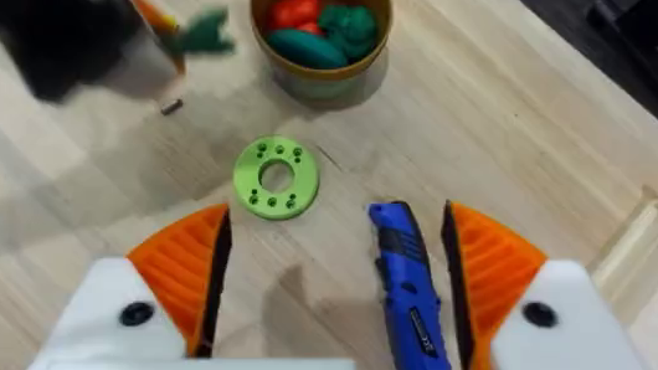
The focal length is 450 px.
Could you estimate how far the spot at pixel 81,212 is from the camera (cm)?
47.4 centimeters

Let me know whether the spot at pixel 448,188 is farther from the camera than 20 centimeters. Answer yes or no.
Yes

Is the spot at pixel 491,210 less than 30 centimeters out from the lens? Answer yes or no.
No

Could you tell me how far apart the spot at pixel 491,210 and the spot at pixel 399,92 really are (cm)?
17.0 centimeters

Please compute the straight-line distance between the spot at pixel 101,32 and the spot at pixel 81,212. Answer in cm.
30.6 centimeters

